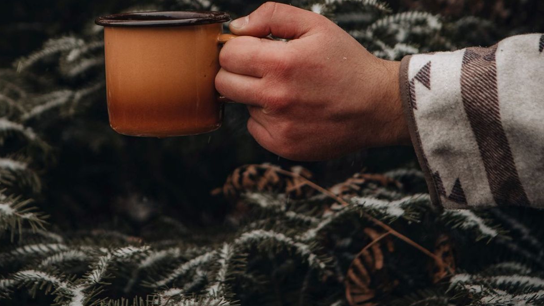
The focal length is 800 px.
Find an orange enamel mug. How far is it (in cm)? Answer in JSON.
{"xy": [163, 72], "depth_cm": 51.8}
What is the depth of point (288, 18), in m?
0.54
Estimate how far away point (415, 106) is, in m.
0.50
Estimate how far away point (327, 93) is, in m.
0.52
